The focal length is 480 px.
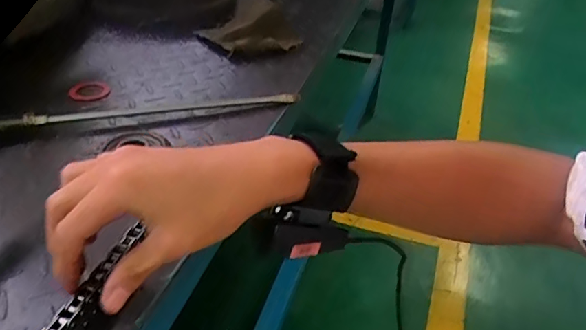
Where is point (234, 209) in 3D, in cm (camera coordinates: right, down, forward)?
(-3.7, 2.8, 31.1)

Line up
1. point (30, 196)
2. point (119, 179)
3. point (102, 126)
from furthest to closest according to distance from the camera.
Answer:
point (102, 126) → point (30, 196) → point (119, 179)

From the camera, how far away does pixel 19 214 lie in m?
0.398

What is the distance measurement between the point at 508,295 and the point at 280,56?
840 millimetres

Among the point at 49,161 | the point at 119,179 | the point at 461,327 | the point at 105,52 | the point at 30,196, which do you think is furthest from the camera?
the point at 461,327

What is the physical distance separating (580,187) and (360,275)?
0.764 meters

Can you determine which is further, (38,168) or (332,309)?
(332,309)

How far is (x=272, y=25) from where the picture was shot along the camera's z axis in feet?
2.279

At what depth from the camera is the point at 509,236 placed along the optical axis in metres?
0.392

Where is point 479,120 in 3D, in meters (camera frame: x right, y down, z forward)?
(0.655, -0.156, 1.707)

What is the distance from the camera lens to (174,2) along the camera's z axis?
75.5 cm

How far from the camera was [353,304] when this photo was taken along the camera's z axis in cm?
107.2

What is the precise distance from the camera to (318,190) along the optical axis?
0.330 meters

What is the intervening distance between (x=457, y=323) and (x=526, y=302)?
0.549 feet

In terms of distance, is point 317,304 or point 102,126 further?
point 317,304

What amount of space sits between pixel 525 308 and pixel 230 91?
0.934 metres

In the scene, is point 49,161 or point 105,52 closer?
point 49,161

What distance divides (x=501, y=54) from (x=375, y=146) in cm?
215.1

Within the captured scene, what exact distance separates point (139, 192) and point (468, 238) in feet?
0.848

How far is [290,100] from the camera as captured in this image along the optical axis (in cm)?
56.5

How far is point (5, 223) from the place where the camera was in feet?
1.276

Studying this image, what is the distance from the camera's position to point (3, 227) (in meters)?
0.385

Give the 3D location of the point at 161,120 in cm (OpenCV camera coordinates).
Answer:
(-14.4, -4.9, 53.1)
